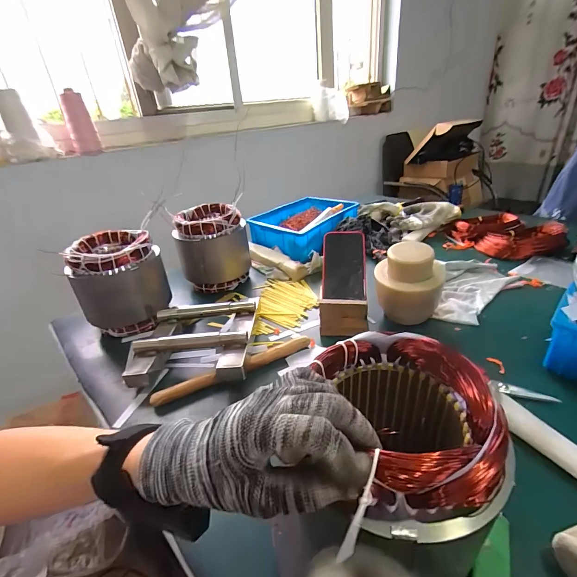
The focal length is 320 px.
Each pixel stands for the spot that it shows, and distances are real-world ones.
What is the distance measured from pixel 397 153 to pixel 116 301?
1.830m

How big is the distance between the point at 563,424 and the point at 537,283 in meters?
0.337

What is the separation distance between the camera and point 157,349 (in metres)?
0.492

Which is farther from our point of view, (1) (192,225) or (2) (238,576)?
(1) (192,225)

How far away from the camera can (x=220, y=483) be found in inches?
7.30

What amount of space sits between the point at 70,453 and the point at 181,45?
3.627ft

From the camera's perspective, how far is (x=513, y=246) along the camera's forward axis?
0.734 meters

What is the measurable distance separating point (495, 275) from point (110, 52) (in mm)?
1306

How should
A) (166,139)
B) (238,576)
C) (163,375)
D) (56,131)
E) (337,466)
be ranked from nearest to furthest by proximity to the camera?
(337,466) < (238,576) < (163,375) < (56,131) < (166,139)

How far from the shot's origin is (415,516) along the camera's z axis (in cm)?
19.0

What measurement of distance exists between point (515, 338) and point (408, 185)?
4.732 ft

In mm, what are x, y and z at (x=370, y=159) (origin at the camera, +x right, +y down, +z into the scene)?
(490, -770, 1931)

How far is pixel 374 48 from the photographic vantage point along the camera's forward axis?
6.010ft

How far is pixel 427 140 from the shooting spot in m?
1.638

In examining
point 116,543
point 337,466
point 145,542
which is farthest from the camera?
point 145,542

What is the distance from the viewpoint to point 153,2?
0.871 meters

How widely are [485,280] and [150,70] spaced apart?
106.2 centimetres

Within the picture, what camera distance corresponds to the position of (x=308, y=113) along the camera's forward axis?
4.998 feet

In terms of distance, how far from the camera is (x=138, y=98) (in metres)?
1.069

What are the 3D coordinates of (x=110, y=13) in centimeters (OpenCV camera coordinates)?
(-51.3, -79.5, 93.1)

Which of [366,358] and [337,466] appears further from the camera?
[366,358]

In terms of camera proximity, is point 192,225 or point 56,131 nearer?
point 192,225

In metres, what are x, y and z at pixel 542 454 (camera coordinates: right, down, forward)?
(0.266, 0.174, 0.338)
